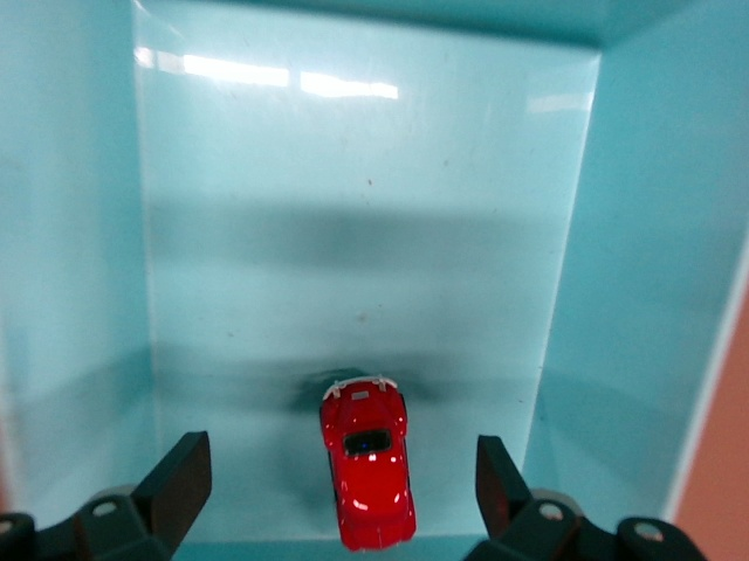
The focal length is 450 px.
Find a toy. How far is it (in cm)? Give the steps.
Location: (363, 409)
Edges: (330, 466), (406, 459)
Apparent size = sqrt((406 - 330)^2 + (466 - 459)^2) = 76 px
True size ≈ 3.9 cm
Depth = focal length * true size / apparent size = 450 * 3.9 / 76 = 23.1 cm
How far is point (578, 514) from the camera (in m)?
0.105
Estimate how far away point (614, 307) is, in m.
0.208
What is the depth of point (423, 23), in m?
0.203
